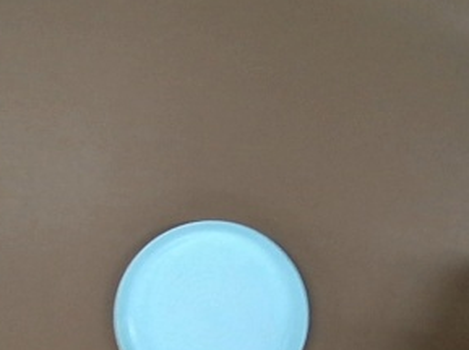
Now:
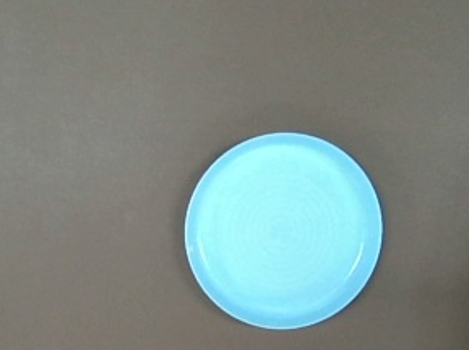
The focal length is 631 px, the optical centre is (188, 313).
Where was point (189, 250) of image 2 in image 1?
[117, 321]
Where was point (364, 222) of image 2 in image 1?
[291, 315]
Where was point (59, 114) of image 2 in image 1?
[5, 174]
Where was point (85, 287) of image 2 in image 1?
[11, 346]
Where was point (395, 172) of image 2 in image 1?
[326, 270]
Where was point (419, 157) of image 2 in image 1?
[350, 259]
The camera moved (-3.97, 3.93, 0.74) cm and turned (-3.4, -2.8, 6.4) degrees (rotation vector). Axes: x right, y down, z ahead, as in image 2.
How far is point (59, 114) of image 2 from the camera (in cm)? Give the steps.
In image 1: (5, 174)
Lens distortion: small
With the camera's turn undone = (5, 174) rotated by (3.4, 2.8, -6.4) degrees = (19, 156)
Disparity in y = 156 - 114 = 42 px
Pixels from centre = 156 - 313 = -157 px
Depth = (focal length * move down - pixels from centre * move ahead) / disparity = (631 * 3.93 - (-157) * 0.74) / 42 = (2479.83 - (-116.18)) / 42 = 2596.01 / 42 = 61.8 cm
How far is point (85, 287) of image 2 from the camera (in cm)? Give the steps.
In image 1: (11, 346)
Lens distortion: small
With the camera's turn undone = (11, 346) rotated by (3.4, 2.8, -6.4) degrees = (47, 326)
Disparity in y = 326 - 287 = 39 px
Pixels from centre = 326 - 313 = 13 px
Depth = (focal length * move down - pixels from centre * move ahead) / disparity = (631 * 3.93 - 13 * 0.74) / 39 = (2479.83 - 9.62) / 39 = 2470.21 / 39 = 63.3 cm
